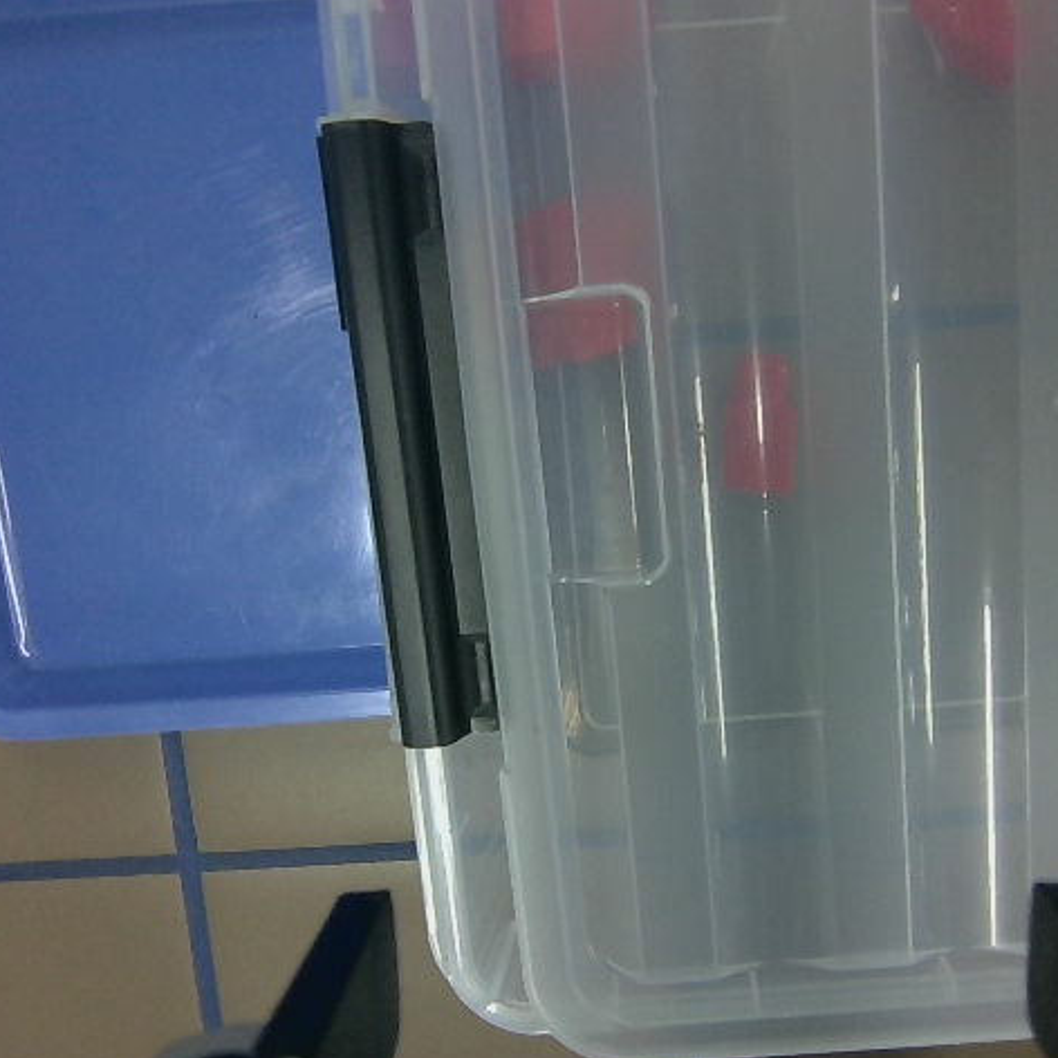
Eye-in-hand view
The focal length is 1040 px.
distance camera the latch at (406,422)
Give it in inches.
11.2 in
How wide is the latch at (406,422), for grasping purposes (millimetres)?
28 mm
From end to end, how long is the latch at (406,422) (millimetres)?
174 mm
